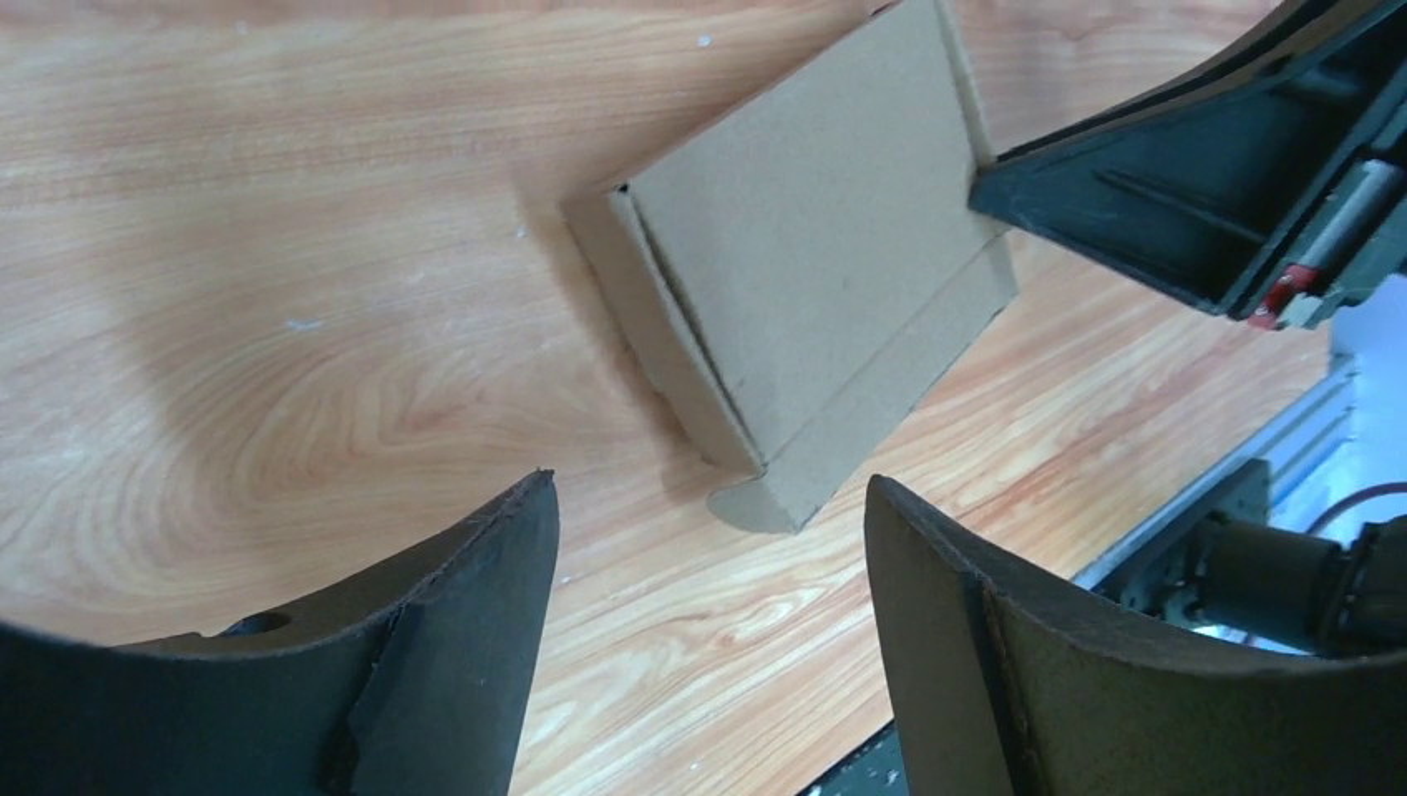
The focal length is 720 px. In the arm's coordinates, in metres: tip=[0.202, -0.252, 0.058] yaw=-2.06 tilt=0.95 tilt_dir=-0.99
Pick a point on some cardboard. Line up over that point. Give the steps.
Cardboard: at (803, 269)
Where the gripper would land: (597, 452)
Error right in the picture ≈ 0.044 m
Error up in the picture ≈ 0.049 m
Picture right, in the arm's axes = (cos(yaw), sin(yaw)) = (cos(-2.06), sin(-2.06)) = (-0.470, -0.883)
Picture up, in the arm's axes = (-sin(yaw), cos(yaw)) = (0.883, -0.470)
Move = error right * picture right + error up * picture up = 0.044 * (-0.470, -0.883) + 0.049 * (0.883, -0.470) = (0.023, -0.062) m
New position = tip + move = (0.202, -0.252) + (0.023, -0.062) = (0.225, -0.314) m
Distance to move = sqrt(0.023^2 + (-0.062)^2) = 0.066 m
Already lined up (within 0.02 m)? 0.066 >= 0.02, so no
